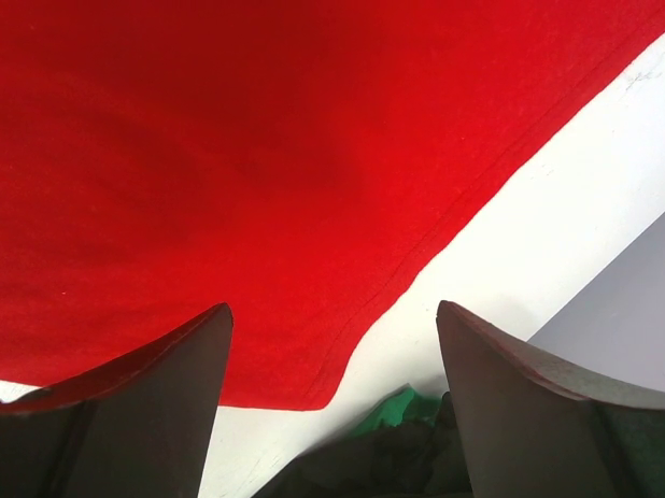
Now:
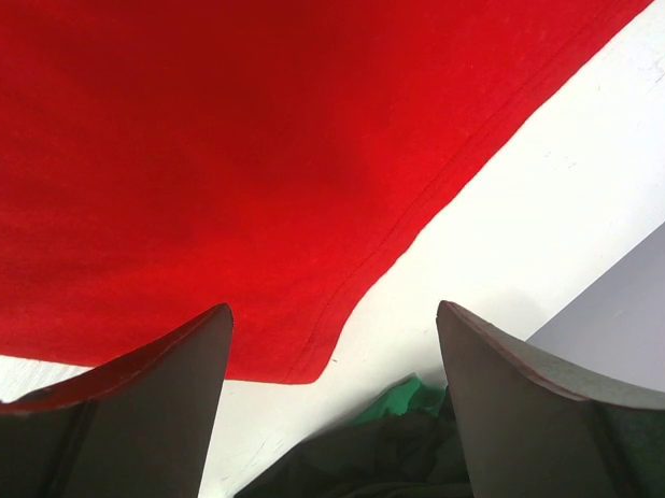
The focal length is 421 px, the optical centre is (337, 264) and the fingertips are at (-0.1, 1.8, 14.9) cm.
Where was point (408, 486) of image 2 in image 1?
out of view
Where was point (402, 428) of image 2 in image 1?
[398, 439]
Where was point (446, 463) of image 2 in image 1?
[441, 473]
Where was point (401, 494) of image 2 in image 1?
out of view
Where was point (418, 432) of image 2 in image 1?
[413, 443]
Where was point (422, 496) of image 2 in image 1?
out of view
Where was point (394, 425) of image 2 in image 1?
[389, 436]
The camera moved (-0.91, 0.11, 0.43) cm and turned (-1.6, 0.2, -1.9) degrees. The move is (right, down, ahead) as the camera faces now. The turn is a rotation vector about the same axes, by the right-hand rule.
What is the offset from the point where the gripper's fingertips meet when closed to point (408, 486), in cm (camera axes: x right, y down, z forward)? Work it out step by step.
Same point in image 1: out of view, so can't triangulate
Depth by eye ≈ 31.2 cm
Right of the camera ≈ 5.3 cm
Down from the camera ≈ 16.7 cm
From the fingertips = (right, down, depth) − fingertips = (5.3, 16.7, 31.2) − (-0.1, 1.8, 14.9) = (5.4, 14.9, 16.3) cm
Between the fingers? no
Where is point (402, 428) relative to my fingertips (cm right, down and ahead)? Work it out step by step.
Same point in image 1: (398, 439)
Lens distortion: small
Corrected for the turn = (398, 439) rotated by (1.6, -0.2, 1.9) degrees = (390, 427)
Parallax in x = 390 − 402 = -12 px
Pixels from centre = 390 − 337 = 53 px
Depth = (focal length × move right − pixels from centre × move ahead) / parallax = (421 × (-0.91) − 53 × 0.43) / (-12) = (-383.11 − 22.79) / (-12) = -405.9 / (-12) = 33.8 cm
Right of the camera ≈ 5.3 cm
Down from the camera ≈ 13.3 cm
From the fingertips = (right, down, depth) − fingertips = (5.3, 13.3, 33.8) − (-0.1, 1.8, 14.9) = (5.4, 11.5, 18.9) cm
Between the fingers? no
